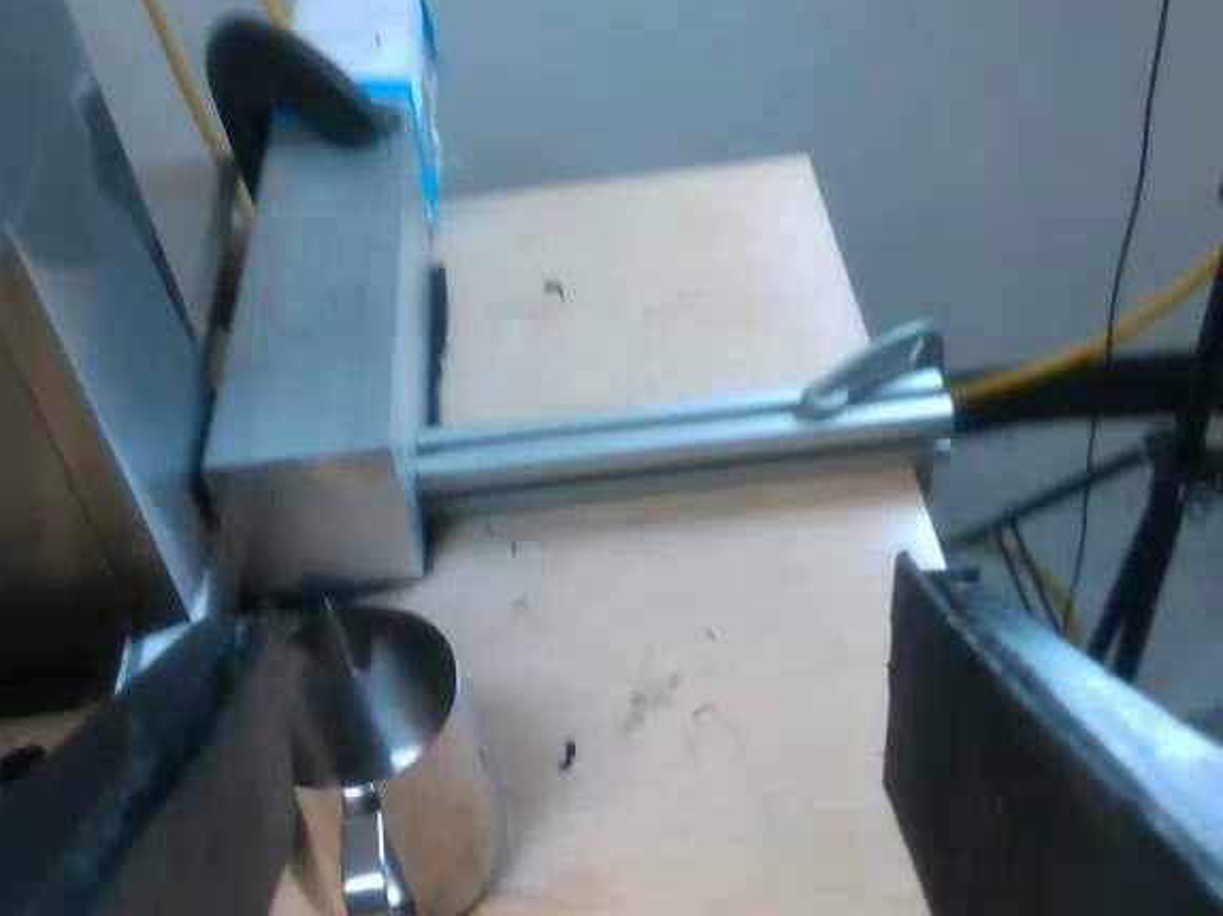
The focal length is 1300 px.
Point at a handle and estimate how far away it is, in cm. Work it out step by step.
Pixel: (373, 878)
Edge pixels: (342, 863), (391, 847)
Size in the image = sqrt((391 - 342)^2 + (863 - 847)^2) = 52 px
Physical size: about 1.5 cm
Depth = focal length * physical size / size in the image = 1300 * 1.5 / 52 = 37.5 cm
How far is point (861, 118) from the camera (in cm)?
139.0
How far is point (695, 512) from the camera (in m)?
0.591
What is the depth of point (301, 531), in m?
0.552
